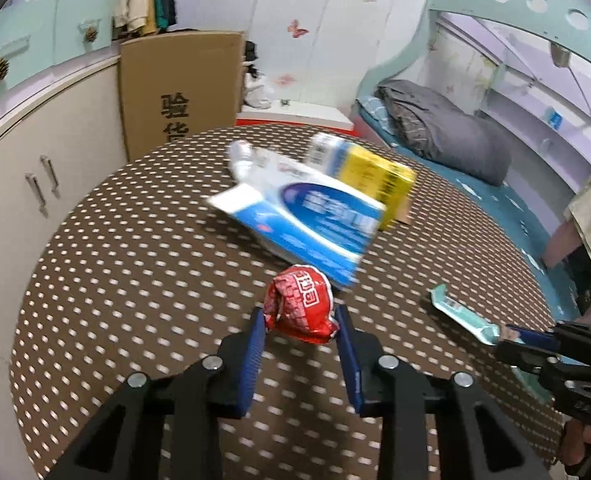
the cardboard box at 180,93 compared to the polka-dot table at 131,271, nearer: The polka-dot table.
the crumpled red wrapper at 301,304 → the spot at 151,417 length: 3 inches.
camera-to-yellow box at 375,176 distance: 8 inches.
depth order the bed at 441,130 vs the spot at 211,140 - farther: The bed at 441,130.
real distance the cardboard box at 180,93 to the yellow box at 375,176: 33 inches.
